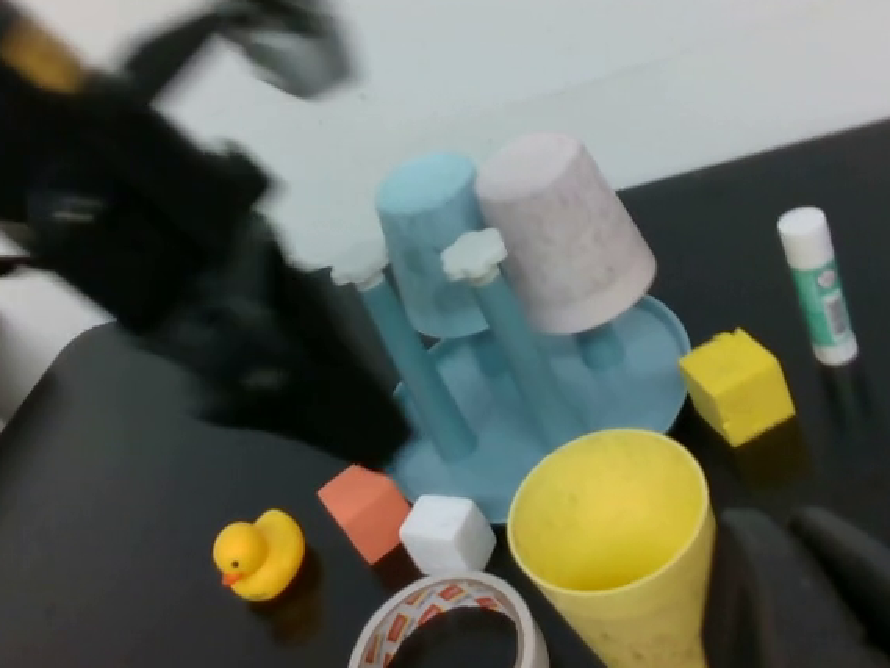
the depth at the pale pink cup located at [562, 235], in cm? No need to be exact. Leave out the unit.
42
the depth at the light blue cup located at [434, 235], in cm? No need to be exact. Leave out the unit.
43
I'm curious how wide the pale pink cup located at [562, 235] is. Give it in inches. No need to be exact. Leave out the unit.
2
